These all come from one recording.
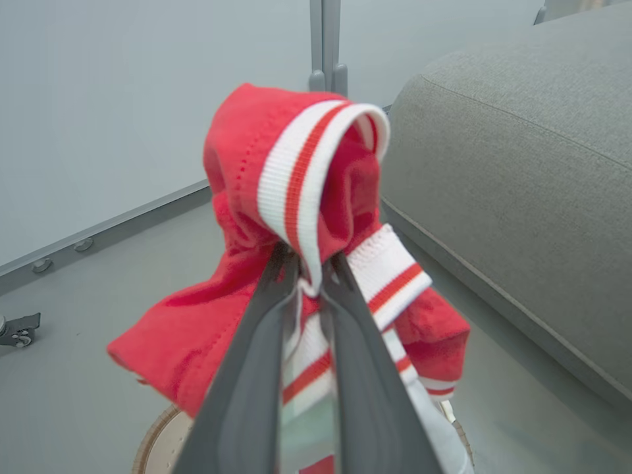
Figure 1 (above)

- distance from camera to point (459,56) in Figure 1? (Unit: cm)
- 46.4 cm
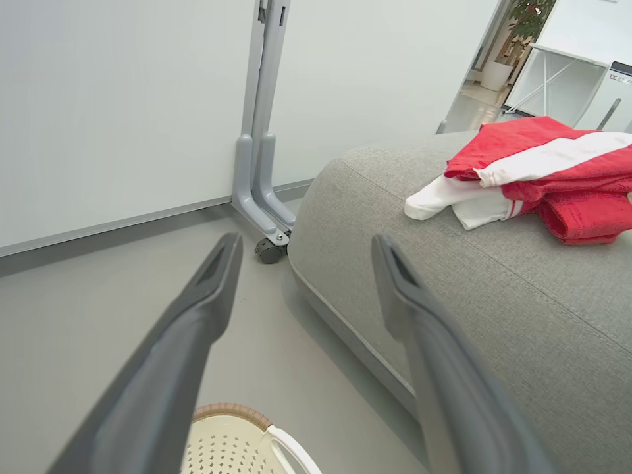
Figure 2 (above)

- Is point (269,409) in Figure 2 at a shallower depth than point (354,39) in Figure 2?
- yes
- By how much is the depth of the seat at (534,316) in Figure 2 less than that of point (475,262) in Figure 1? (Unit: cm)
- 14.1 cm
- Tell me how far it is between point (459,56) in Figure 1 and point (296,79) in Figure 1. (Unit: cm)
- 35.0 cm
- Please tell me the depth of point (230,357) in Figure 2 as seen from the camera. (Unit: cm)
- 54.0 cm
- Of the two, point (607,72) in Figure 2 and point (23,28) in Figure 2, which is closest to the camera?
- point (23,28) in Figure 2
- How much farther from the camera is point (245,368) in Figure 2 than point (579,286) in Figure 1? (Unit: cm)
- 16.8 cm
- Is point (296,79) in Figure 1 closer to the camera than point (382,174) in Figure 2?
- no
